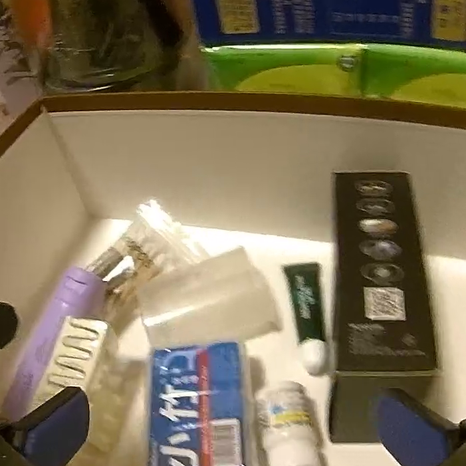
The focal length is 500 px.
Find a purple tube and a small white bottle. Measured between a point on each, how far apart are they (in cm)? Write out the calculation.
Purple tube: pixel (81, 290), depth ≈ 28.5 cm
Small white bottle: pixel (288, 435), depth ≈ 23.2 cm
Gap across the image ≈ 13.5 cm
Depth gap = 28.5 - 23.2 = 5.3 cm
Distance = √(gap across the image² + depth gap²) = √(13.5² + 5.3²) = 14.5 cm
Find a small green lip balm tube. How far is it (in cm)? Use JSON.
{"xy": [302, 278], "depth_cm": 31.6}
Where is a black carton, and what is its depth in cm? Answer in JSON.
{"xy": [384, 326], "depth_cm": 20.1}
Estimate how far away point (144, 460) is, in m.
0.258
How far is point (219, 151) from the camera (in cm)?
30.4
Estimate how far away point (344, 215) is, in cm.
24.6
